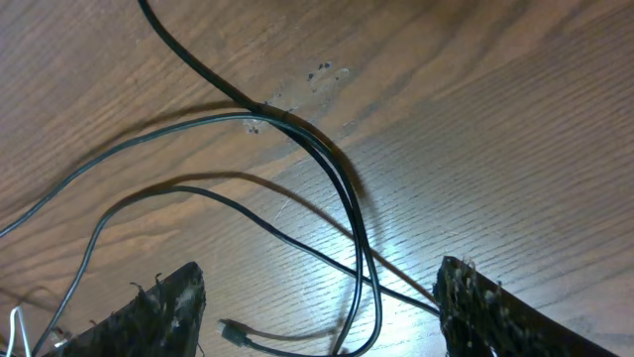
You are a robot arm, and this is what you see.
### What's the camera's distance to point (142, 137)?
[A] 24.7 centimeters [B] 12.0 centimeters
A

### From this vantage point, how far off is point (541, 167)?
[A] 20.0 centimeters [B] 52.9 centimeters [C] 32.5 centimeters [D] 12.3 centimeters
A

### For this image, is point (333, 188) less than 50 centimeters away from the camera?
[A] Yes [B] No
A

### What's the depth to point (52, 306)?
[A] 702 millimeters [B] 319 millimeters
B

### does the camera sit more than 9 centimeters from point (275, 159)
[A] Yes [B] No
A

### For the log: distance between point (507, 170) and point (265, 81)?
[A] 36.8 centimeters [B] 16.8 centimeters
B

